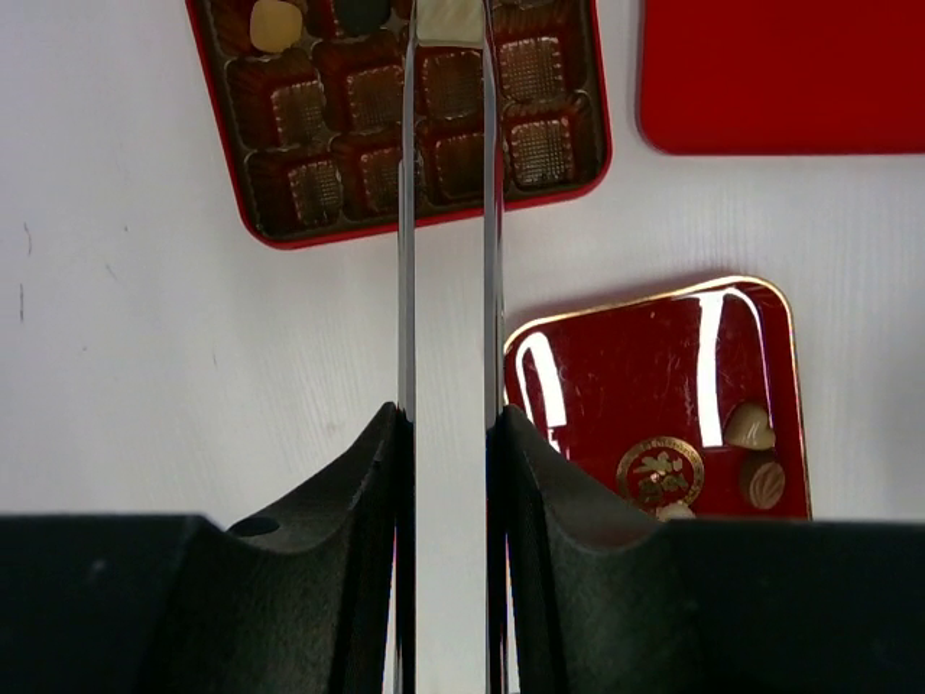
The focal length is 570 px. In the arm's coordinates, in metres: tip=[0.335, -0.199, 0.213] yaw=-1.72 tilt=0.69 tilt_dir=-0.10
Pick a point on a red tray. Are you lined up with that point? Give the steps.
Red tray: at (625, 383)
Where the gripper would land if lowered vertically: (469, 318)
Offset right in the image ≈ 0.094 m
Offset up in the image ≈ -0.039 m
Image right, in the arm's axes = (cos(yaw), sin(yaw)) = (cos(-1.72), sin(-1.72)) = (-0.149, -0.989)
Image up, in the arm's axes = (-sin(yaw), cos(yaw)) = (0.989, -0.149)
Move = offset right × image right + offset up × image up = 0.094 × (-0.149, -0.989) + (-0.039) × (0.989, -0.149) = (-0.053, -0.087) m
Goal = tip + move = (0.335, -0.199) + (-0.053, -0.087) = (0.282, -0.286) m
Distance to move = √((-0.053)² + (-0.087)²) = 0.102 m
Lined up (within 0.02 m)? 0.102 ≥ 0.02, so no
